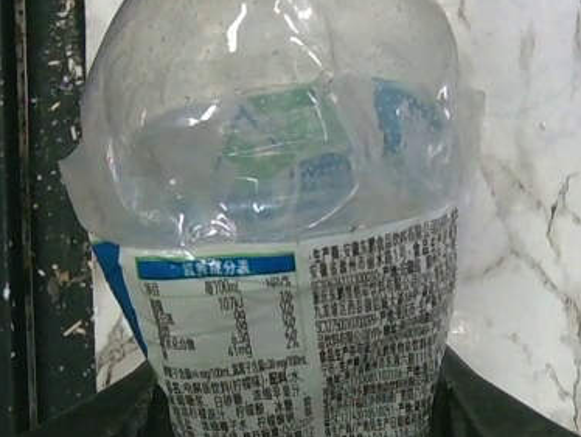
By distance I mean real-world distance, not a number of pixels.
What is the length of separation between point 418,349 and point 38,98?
0.813 ft

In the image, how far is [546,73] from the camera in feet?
0.793

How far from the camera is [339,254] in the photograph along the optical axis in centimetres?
8.1

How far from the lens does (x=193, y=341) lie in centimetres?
8.5

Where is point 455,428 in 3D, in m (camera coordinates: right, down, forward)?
(0.023, 0.029, 0.081)

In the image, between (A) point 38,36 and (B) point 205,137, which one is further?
(A) point 38,36

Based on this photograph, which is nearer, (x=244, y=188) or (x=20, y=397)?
(x=244, y=188)

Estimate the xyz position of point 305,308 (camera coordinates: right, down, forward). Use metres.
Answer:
(0.002, 0.012, 0.083)

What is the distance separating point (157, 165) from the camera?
0.272 ft

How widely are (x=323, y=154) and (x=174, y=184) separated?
0.066ft

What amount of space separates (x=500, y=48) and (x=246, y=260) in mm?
202

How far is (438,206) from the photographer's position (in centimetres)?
8.6

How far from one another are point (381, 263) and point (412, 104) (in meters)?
0.022

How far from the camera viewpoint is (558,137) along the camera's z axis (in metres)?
0.239

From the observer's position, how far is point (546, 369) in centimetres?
23.3

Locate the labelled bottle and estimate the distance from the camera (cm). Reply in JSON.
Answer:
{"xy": [295, 336], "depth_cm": 8.5}

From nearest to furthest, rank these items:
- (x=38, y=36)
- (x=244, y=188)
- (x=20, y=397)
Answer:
(x=244, y=188), (x=20, y=397), (x=38, y=36)

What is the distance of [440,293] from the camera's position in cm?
9.2
